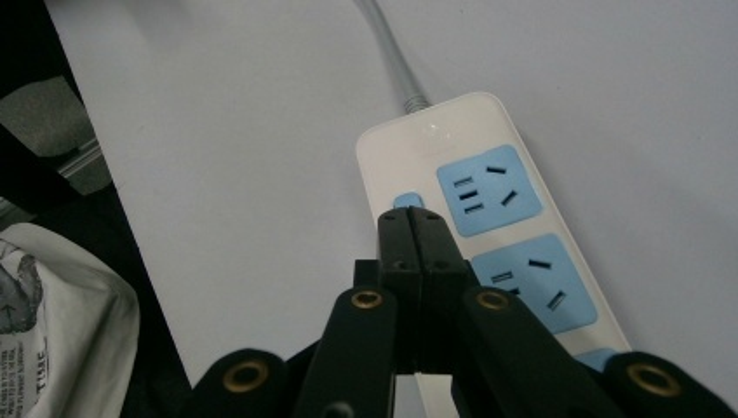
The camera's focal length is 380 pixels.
Query: Tell me how far into the scene pixel (49, 105) sits, measured from the camera.
Result: 145.2cm.
Query: Tell me how far into the scene the white printed bag at (60, 305) sits, measured from the camera.
Result: 27.8cm.
Query: Tell me how far into the scene the power strip at (512, 227) sits, measured from the camera.
Result: 14.4cm.
Query: Tell me how far into the scene pixel (439, 269) sits, measured from the camera.
Result: 7.3cm.
Query: Tell me how far into the scene pixel (552, 112) sits, measured from the camera.
Result: 19.1cm.
